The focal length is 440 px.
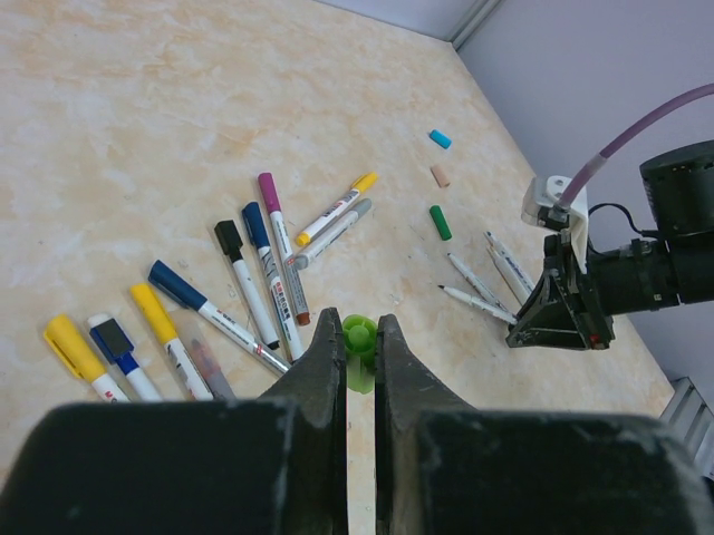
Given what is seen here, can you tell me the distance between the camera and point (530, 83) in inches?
30.55

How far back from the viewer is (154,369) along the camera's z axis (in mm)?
263

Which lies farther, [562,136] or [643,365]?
[562,136]

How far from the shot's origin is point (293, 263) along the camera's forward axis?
0.350 meters

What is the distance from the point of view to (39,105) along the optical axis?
11.93 inches

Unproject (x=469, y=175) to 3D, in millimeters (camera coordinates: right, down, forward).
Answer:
(148, -129, 605)

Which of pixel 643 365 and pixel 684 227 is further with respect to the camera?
pixel 643 365

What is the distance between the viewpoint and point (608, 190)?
71.3 centimetres

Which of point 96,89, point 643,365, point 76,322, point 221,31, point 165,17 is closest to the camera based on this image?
point 76,322

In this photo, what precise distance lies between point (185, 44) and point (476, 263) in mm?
383

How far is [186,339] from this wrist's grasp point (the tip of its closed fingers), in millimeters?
176

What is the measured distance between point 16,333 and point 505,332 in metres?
0.426

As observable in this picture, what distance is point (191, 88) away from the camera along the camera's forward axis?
1.285 feet

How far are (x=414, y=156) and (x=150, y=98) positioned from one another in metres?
0.307

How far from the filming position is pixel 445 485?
0.031 m

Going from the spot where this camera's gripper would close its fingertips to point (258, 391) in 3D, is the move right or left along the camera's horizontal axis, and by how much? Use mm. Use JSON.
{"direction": "left", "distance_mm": 72}

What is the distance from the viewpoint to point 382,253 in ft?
1.406

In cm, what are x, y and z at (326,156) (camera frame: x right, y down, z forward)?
(-3.8, -11.6, 45.2)

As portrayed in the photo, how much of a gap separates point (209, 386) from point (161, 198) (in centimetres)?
14.6

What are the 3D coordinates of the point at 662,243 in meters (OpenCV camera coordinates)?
(0.242, -0.020, 0.349)

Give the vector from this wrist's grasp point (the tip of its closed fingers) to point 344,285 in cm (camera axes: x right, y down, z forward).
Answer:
(-1.7, -0.4, 23.2)

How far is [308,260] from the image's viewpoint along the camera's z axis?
0.359 meters

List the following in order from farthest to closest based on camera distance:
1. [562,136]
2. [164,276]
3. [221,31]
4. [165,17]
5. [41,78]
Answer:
[562,136] → [221,31] → [165,17] → [41,78] → [164,276]

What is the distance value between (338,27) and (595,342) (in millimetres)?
515

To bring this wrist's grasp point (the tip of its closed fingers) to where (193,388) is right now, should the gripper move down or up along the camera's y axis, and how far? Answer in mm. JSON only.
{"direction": "down", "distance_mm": 54}

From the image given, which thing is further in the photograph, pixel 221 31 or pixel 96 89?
pixel 221 31

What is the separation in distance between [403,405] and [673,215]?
34.8 cm
